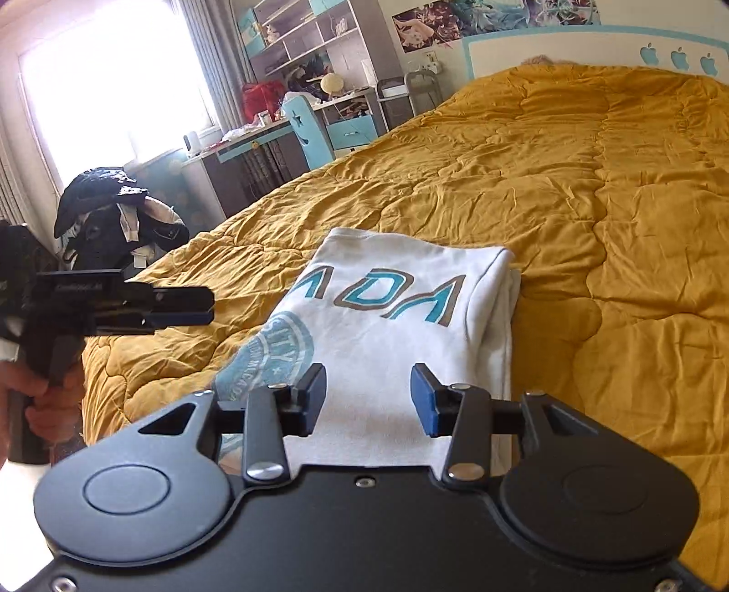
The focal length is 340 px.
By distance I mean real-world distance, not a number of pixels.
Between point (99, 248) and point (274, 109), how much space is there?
1.652m

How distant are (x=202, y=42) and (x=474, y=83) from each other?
2.129 metres

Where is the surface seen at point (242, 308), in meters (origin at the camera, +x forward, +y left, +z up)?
(0.450, 0.173, -0.016)

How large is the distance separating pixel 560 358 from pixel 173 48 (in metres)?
3.092

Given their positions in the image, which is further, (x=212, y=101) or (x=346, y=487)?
(x=212, y=101)

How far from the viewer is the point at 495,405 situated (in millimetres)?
88

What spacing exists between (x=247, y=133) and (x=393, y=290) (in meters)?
2.122

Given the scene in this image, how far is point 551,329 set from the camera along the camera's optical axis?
265 mm

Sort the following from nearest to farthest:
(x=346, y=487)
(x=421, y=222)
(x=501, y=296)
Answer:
(x=346, y=487) < (x=501, y=296) < (x=421, y=222)

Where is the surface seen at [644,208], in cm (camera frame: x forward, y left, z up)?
(35.7, -40.3, 12.9)

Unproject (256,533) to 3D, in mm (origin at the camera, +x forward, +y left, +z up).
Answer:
(41, 17, -37)

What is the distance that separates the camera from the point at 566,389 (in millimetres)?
214

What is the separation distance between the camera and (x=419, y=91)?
1.605 meters

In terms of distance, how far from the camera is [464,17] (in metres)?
1.376

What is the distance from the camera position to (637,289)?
0.265 meters

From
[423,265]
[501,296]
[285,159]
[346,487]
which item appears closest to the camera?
[346,487]

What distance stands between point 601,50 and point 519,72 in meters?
0.510

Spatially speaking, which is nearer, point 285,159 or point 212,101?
point 212,101

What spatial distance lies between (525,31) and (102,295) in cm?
201.1

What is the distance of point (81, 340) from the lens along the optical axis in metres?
0.173

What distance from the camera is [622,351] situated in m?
0.220

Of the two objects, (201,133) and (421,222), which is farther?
(201,133)

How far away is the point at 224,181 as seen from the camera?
215.8 cm
